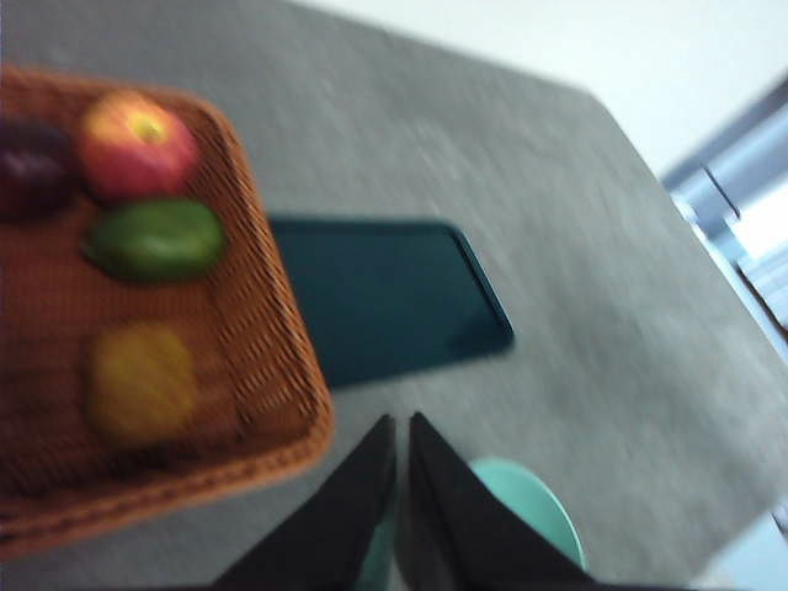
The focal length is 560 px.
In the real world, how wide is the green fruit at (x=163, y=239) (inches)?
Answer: The green fruit at (x=163, y=239): about 2.0 inches.
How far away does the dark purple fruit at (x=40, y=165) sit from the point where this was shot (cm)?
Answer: The camera is 32.0 centimeters from the dark purple fruit at (x=40, y=165).
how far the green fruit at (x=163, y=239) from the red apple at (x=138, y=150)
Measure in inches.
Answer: Estimated: 2.3 inches.
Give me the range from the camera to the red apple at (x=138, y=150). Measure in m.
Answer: 0.347 meters.
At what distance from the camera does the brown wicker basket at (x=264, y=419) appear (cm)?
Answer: That's 34.4 centimeters.
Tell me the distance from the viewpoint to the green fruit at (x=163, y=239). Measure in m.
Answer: Looks like 0.341 meters.
